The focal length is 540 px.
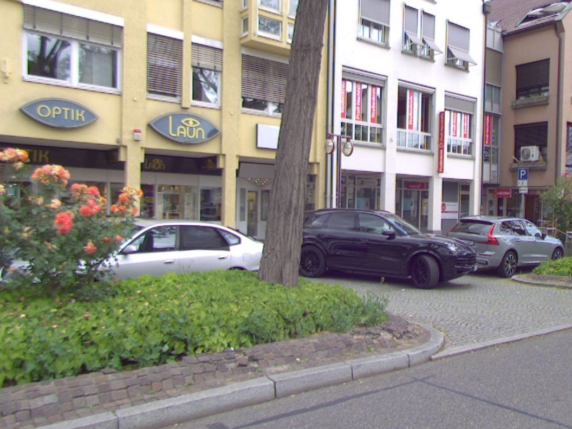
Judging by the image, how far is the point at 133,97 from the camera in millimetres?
17232

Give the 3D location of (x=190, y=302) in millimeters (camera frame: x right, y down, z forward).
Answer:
(-943, 863, 5656)

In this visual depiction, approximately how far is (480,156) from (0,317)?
24987mm

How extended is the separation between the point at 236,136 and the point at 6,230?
45.2 feet

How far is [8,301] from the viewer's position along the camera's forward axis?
5306 mm

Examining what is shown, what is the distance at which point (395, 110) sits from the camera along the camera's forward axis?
909 inches

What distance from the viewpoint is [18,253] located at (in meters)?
5.35

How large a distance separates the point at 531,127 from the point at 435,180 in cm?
1039

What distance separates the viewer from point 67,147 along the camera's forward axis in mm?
18547

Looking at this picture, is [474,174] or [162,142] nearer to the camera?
[162,142]

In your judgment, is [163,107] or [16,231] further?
[163,107]

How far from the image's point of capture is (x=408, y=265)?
1222 centimetres

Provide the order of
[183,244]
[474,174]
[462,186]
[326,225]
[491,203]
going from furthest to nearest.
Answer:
[491,203]
[462,186]
[474,174]
[326,225]
[183,244]

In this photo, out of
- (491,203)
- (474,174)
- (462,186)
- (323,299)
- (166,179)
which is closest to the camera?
(323,299)

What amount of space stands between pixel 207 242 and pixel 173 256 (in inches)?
27.3

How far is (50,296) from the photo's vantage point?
5.45 meters

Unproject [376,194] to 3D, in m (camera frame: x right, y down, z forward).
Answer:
(4.47, -0.94, 26.19)

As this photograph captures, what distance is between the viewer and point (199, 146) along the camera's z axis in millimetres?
18472

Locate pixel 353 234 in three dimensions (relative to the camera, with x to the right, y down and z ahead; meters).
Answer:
(1.63, 0.47, 12.71)

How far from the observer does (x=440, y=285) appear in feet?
39.6

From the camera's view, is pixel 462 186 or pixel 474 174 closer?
pixel 474 174

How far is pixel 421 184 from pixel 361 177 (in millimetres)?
3386

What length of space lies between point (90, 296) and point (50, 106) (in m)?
11.9
